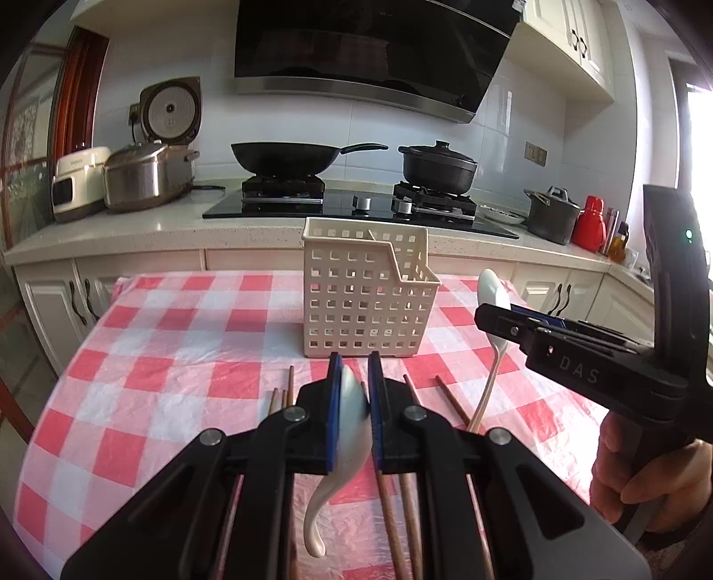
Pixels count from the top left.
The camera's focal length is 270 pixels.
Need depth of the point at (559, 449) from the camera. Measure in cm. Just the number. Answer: 20.4
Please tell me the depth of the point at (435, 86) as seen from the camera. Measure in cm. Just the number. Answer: 75.1
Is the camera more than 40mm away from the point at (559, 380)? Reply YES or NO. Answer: YES
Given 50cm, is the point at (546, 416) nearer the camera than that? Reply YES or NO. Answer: YES
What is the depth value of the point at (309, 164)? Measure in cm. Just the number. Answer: 63.2
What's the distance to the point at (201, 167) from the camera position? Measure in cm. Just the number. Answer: 85.4
